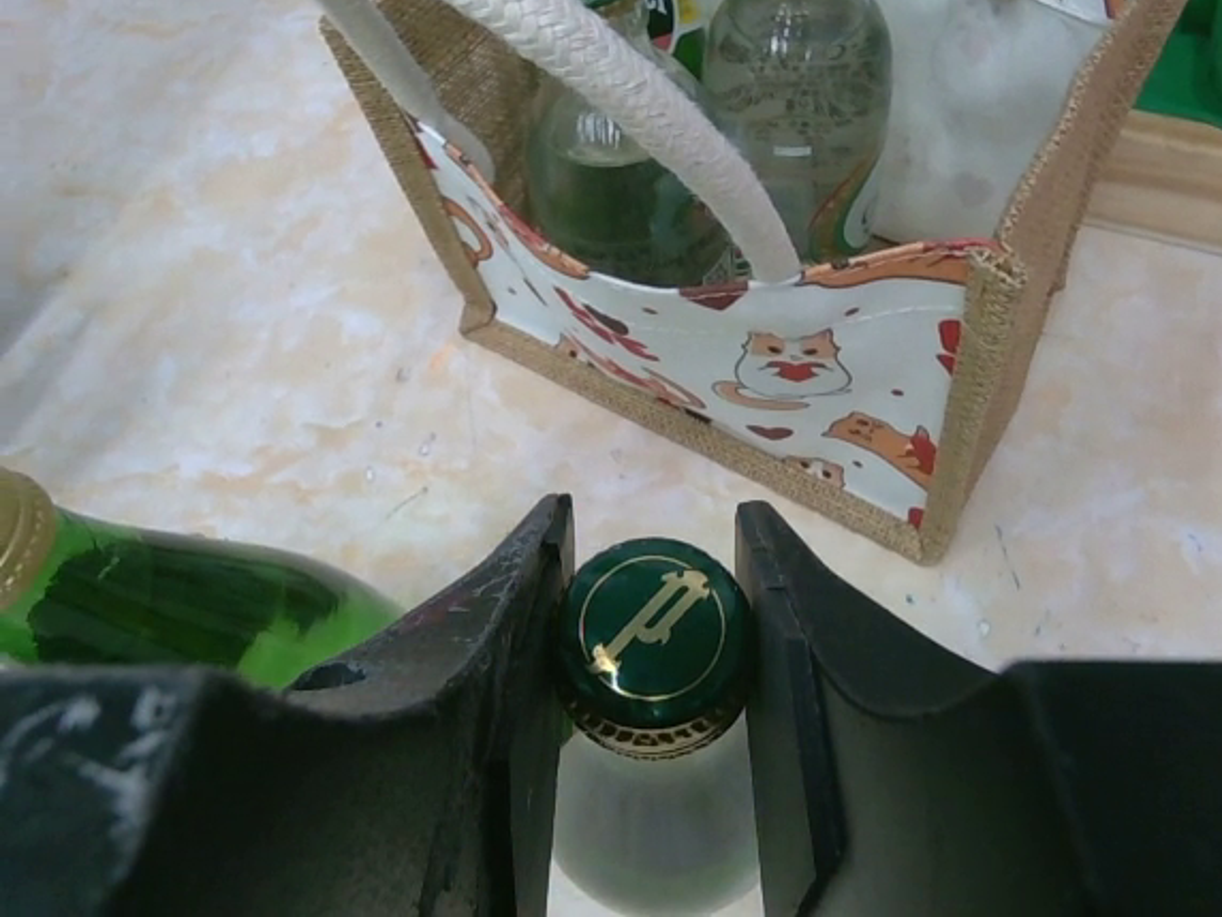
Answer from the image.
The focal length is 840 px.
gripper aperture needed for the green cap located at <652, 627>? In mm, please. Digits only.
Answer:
25
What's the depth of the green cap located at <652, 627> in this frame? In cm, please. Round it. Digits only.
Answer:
11
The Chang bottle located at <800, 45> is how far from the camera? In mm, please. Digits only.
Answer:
250
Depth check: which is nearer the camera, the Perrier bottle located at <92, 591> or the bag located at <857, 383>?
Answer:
Perrier bottle
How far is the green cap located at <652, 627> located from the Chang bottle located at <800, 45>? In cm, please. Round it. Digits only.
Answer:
20
